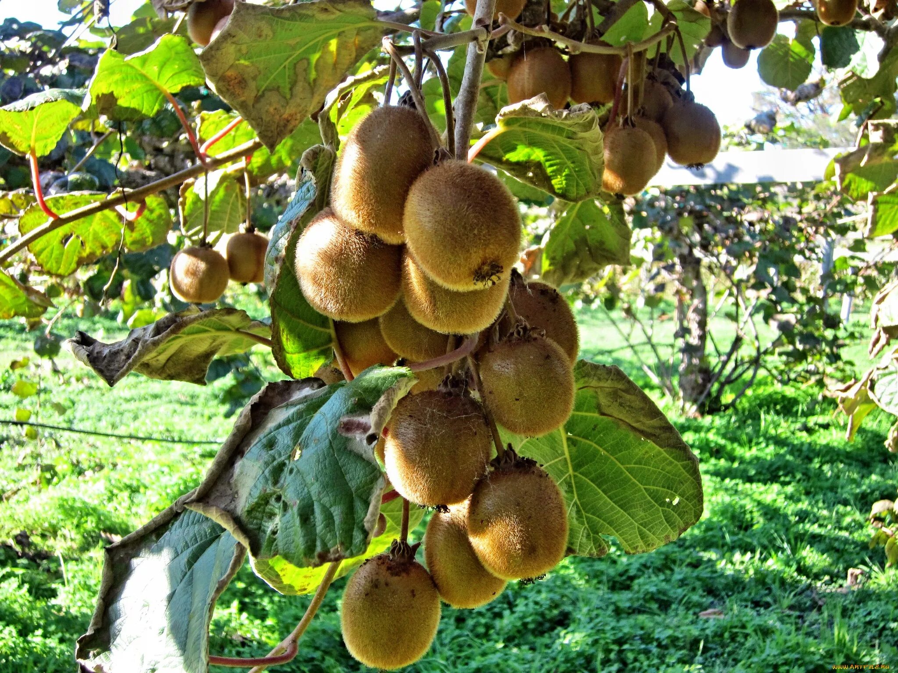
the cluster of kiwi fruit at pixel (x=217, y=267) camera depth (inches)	41.5
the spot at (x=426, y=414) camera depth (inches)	23.7
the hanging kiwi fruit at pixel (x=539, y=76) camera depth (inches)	32.7
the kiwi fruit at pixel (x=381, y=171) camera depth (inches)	23.1
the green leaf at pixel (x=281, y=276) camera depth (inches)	26.3
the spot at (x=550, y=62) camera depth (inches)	32.7
